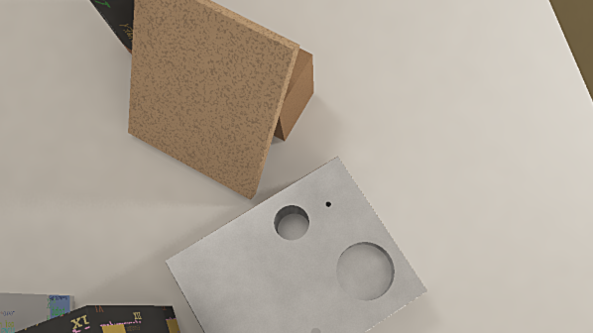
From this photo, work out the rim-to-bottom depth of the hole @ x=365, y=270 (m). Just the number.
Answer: 0.016
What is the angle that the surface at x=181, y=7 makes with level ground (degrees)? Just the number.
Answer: 53
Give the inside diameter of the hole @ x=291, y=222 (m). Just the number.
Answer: 0.027
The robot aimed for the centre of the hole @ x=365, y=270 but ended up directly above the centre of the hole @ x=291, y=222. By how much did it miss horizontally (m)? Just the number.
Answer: 0.066
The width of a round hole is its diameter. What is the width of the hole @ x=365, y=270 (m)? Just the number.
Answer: 0.043
